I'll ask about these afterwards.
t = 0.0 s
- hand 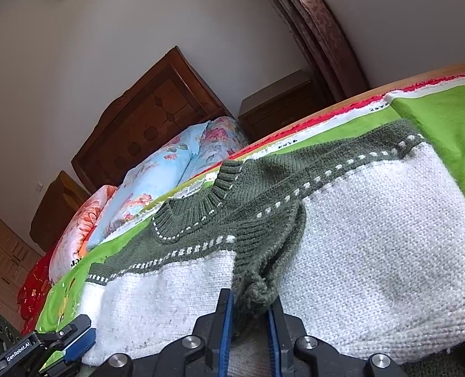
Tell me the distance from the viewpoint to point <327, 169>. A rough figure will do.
about 0.15m
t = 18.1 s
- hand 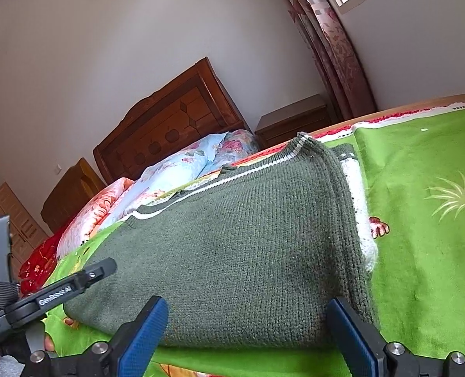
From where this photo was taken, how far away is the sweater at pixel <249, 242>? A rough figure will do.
about 0.18m
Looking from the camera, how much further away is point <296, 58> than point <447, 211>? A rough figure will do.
about 1.33m
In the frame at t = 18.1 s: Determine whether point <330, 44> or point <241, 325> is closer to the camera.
point <241, 325>
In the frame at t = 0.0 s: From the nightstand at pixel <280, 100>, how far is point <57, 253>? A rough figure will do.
about 1.57m
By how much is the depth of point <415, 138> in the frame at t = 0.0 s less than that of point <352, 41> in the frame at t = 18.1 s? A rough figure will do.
0.83m
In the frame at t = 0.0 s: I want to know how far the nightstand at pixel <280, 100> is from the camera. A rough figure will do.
about 1.29m
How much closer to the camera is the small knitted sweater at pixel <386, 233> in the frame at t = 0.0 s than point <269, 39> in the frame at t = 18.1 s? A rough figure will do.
1.33m
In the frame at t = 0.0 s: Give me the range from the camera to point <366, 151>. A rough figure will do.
about 0.15m
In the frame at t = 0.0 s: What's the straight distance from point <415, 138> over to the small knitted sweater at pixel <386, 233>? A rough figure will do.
about 0.08m
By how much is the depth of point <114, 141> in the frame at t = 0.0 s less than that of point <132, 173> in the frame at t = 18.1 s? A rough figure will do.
0.34m
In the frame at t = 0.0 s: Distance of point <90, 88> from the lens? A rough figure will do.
about 1.65m
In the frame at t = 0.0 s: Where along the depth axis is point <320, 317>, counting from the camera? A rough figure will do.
about 0.09m
